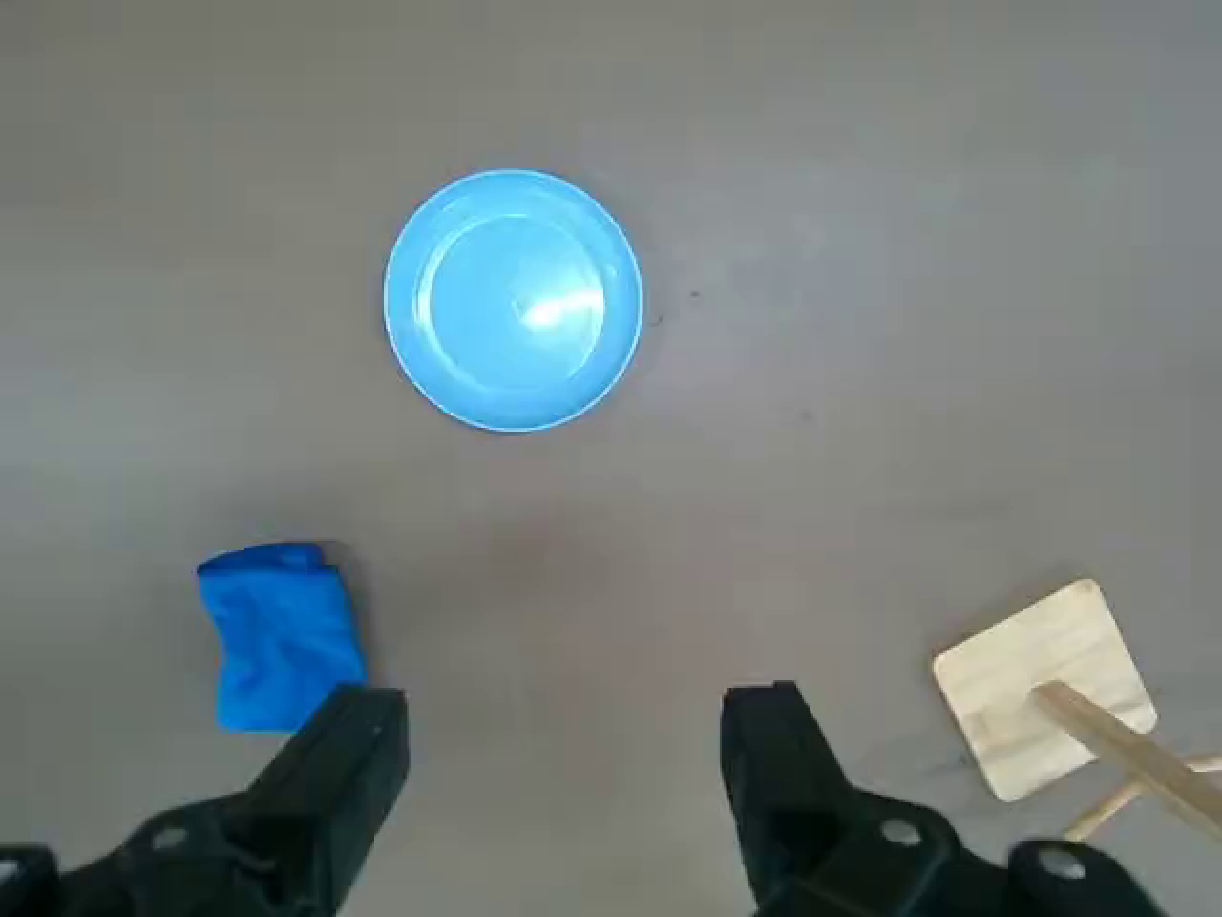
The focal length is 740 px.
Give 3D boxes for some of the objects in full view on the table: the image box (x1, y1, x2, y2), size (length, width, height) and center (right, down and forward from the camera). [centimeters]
1. blue cloth: [197, 543, 367, 732], [14.0, 10.7, 5.6], [-25.6, 13.8, 59.1] cm
2. blue plate: [384, 170, 643, 432], [19.3, 19.2, 1.9], [-7.5, -12.1, 58.1] cm

